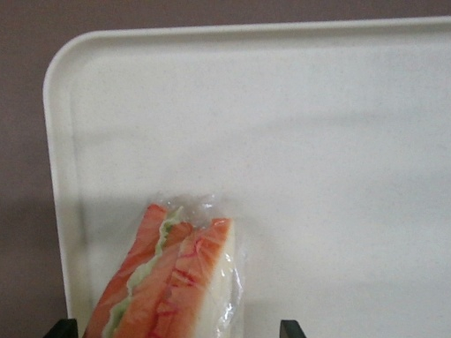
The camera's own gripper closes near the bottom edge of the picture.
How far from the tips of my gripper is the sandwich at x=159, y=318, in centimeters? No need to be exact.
3 cm
